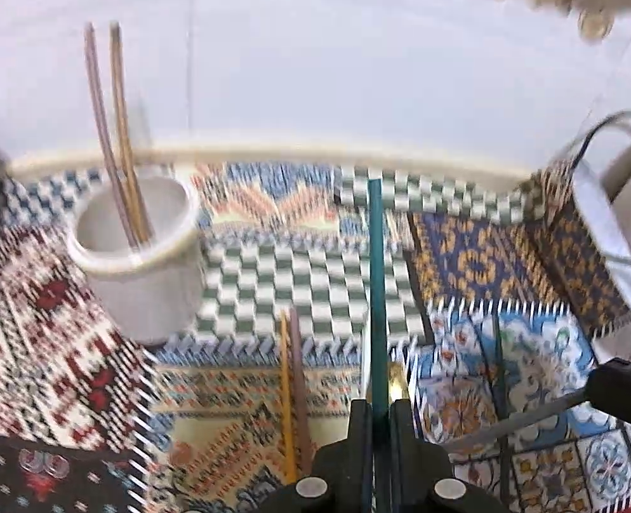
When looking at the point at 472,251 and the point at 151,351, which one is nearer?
the point at 151,351

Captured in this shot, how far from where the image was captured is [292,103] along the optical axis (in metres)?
0.36

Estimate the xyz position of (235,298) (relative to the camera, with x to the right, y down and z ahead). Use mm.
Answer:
(-64, 32, 304)

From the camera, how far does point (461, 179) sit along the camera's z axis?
1.402ft

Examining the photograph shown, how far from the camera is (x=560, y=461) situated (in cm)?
22.7

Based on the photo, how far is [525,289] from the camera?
35.1cm

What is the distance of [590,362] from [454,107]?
0.968 feet

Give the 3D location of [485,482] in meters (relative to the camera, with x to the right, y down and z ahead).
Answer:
(0.114, 0.155, 0.217)

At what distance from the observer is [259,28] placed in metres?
0.30

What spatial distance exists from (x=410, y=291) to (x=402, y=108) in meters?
0.19

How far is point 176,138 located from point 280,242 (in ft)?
0.53

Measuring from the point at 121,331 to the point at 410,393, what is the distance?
219 mm

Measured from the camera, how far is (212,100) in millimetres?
350

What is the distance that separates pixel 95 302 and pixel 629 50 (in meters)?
0.60

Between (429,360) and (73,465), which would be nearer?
(73,465)

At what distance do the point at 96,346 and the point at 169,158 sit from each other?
0.20 m

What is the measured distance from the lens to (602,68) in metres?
0.32

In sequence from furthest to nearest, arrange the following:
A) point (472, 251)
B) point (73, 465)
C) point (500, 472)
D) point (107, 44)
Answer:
1. point (472, 251)
2. point (107, 44)
3. point (500, 472)
4. point (73, 465)

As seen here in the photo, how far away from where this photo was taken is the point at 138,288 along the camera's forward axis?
22.1 centimetres

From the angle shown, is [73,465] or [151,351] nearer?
[73,465]

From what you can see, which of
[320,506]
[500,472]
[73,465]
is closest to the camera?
[320,506]

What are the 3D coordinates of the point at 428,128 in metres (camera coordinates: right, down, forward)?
(0.116, -0.140, 0.392)

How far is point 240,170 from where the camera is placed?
38.4cm
